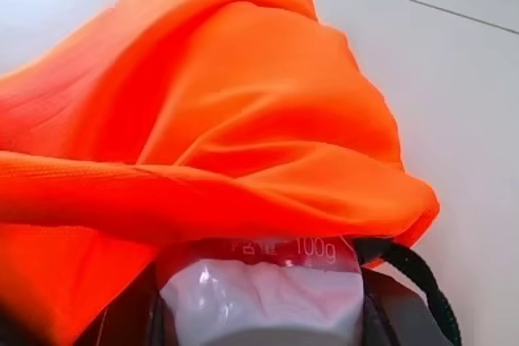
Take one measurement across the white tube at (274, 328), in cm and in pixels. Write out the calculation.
Actual size ~ 2.6 cm
Endpoints: (176, 328), (359, 328)
Size in the image = 359 - 176 = 183 px
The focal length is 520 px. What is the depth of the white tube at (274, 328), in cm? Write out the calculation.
Depth = focal length * actual size / size in the image = 520 * 2.6 / 183 = 7.4 cm
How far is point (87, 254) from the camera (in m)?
0.09
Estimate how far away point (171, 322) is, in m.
0.07
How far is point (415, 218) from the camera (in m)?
0.09
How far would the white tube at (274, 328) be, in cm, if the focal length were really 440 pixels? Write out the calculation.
Depth = focal length * actual size / size in the image = 440 * 2.6 / 183 = 6.3 cm
